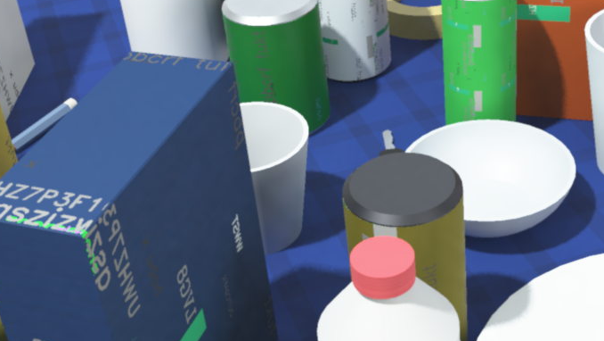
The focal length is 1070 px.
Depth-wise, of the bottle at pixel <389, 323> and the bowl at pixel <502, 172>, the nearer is the bottle.
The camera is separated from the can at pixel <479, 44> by 75 cm.
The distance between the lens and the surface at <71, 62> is 100 cm.
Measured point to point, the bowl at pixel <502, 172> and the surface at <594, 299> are 15 cm apart.
